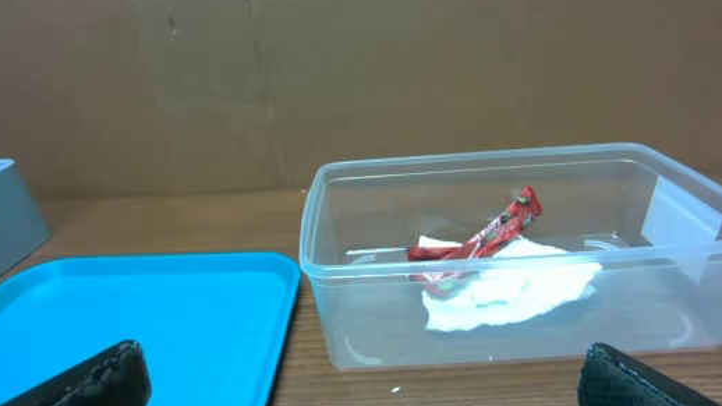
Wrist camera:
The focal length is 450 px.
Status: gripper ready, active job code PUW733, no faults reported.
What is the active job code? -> PUW733
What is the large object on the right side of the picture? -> It is a clear plastic container without a lid.
Tell me the distance from the camera to the tub located at (x=339, y=232). Answer in centimeters. Just the number. -> 46.5
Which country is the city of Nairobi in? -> Nairobi is in Kenya.
The teal tray located at (x=102, y=328) — depth, in centimeters? Just the number. -> 39.8
Please determine whether pixel (x=7, y=304) is closer to the camera than pixel (x=519, y=288). -> no
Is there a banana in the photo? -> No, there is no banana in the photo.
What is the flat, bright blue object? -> It is a shallow tray.
